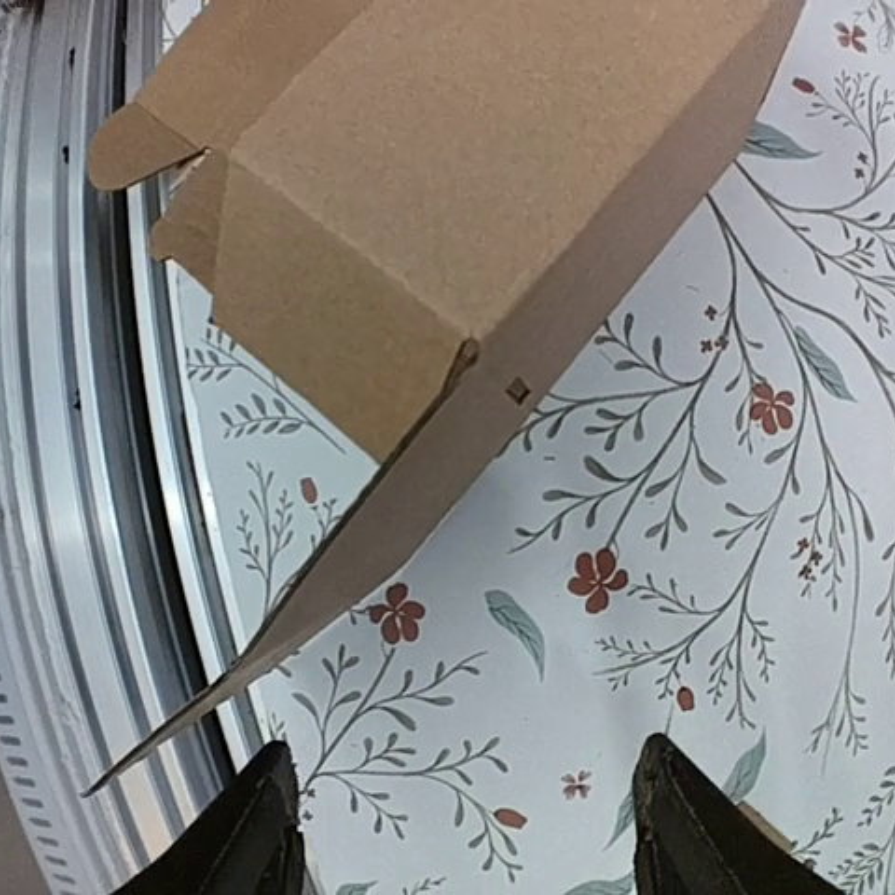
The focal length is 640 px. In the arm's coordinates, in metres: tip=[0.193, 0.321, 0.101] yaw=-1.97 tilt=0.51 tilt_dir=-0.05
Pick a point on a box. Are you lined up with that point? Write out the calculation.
Box: at (431, 187)
Going straight down, the gripper lands at: (523, 628)
Gap right in the image ~ -0.002 m
Gap up in the image ~ 0.092 m
Image right, in the arm's axes = (cos(yaw), sin(yaw)) = (cos(-1.97), sin(-1.97)) = (-0.389, -0.921)
Image up, in the arm's axes = (-sin(yaw), cos(yaw)) = (0.921, -0.389)
Move = gap right * image right + gap up * image up = -0.002 * (-0.389, -0.921) + 0.092 * (0.921, -0.389) = (0.086, -0.034) m
Goal = tip + move = (0.193, 0.321) + (0.086, -0.034) = (0.279, 0.287) m
Distance to move = sqrt(0.086**2 + (-0.034)**2) = 0.092 m
Lined up (within 0.02 m)? 0.092 >= 0.02, so no
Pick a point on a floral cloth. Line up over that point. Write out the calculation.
Floral cloth: at (759, 539)
Going straight down, the gripper lands at: (523, 628)
Gap right in the image ~ 0.072 m
Gap up in the image ~ 0.025 m
Image right, in the arm's axes = (cos(yaw), sin(yaw)) = (cos(-1.97), sin(-1.97)) = (-0.389, -0.921)
Image up, in the arm's axes = (-sin(yaw), cos(yaw)) = (0.921, -0.389)
Move = gap right * image right + gap up * image up = 0.072 * (-0.389, -0.921) + 0.025 * (0.921, -0.389) = (-0.005, -0.076) m
Goal = tip + move = (0.193, 0.321) + (-0.005, -0.076) = (0.188, 0.245) m
Distance to move = sqrt((-0.005)**2 + (-0.076)**2) = 0.076 m
Lined up already (within 0.02 m)? 0.076 >= 0.02, so no
